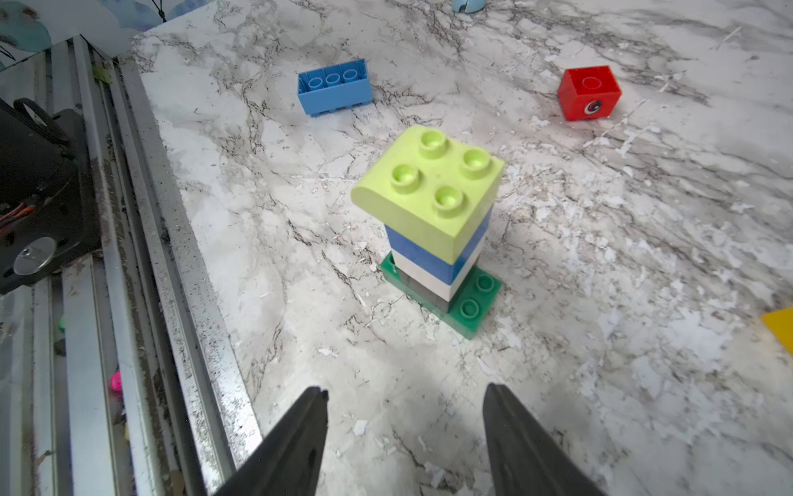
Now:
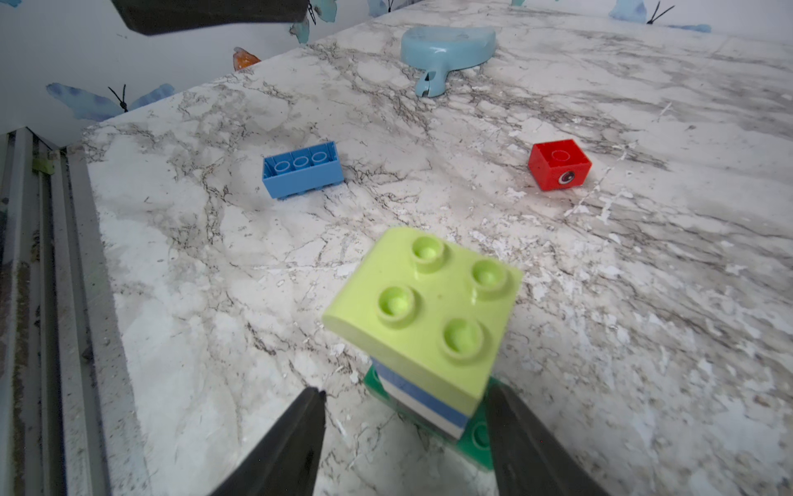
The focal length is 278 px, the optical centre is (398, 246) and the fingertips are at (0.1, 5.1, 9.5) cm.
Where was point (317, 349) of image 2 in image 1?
[344, 244]
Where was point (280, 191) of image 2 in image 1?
[313, 108]
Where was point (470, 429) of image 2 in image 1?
[458, 302]
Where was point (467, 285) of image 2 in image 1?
[459, 168]
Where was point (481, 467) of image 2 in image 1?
[467, 334]
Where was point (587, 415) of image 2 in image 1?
[560, 311]
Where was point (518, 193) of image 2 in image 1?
[542, 121]
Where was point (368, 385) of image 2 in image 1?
[384, 270]
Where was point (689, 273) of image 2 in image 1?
[692, 208]
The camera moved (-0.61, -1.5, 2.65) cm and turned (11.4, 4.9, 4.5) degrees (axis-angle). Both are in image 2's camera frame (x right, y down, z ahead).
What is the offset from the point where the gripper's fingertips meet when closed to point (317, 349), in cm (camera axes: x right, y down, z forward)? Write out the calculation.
In image 1: (344, 244)
Lens distortion: small, but non-square pixels can throw off triangulation
Depth by eye ≈ 16.2 cm
Right of the camera ≈ -4.7 cm
Down from the camera ≈ 5.6 cm
Offset = (right, down, depth) - fingertips = (-4.7, 5.6, 16.2) - (0.1, 5.1, 9.5) = (-4.8, 0.5, 6.7) cm
Is that point where the fingertips would close? no
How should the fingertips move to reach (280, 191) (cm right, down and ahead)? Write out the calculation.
In image 1: (313, 108)
Lens distortion: small, but non-square pixels can throw off triangulation
Depth by eye ≈ 23.6 cm
Right of the camera ≈ -10.0 cm
Down from the camera ≈ -4.4 cm
Offset = (right, down, depth) - fingertips = (-10.0, -4.4, 23.6) - (0.1, 5.1, 9.5) = (-10.1, -9.5, 14.1) cm
Is that point where the fingertips would close? no
